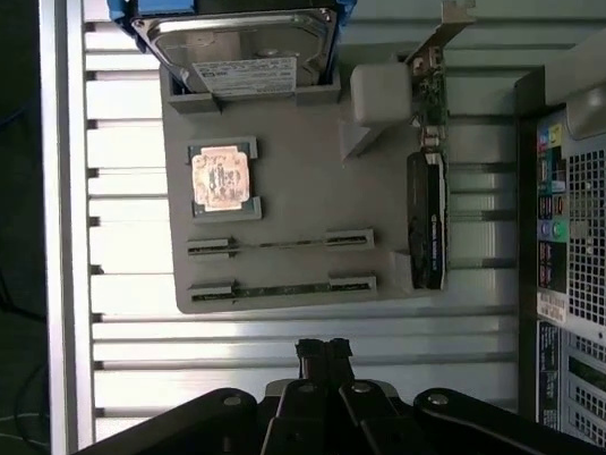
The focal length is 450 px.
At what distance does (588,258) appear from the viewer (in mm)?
294

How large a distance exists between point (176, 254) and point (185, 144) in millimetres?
88

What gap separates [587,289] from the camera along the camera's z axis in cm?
29.5

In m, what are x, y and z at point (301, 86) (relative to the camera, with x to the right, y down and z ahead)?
(-0.001, -0.101, 0.321)

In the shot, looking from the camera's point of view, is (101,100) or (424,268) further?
(101,100)

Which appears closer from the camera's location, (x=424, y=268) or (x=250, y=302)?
(x=424, y=268)

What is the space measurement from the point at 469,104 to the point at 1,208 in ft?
4.047

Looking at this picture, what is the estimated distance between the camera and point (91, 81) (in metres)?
0.364

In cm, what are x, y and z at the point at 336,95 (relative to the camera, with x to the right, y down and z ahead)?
(2.6, -9.9, 33.5)

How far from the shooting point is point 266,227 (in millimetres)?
357

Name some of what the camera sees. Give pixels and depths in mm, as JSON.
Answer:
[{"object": "ram", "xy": [281, 245], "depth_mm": 355}]

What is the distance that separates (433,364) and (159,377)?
22.8 centimetres

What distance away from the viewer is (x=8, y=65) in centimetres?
118.4

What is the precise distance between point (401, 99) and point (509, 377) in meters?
0.271

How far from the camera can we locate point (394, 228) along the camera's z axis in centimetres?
35.7

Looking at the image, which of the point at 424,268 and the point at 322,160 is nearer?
the point at 424,268

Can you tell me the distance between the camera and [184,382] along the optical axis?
371mm

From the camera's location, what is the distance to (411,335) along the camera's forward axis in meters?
0.371
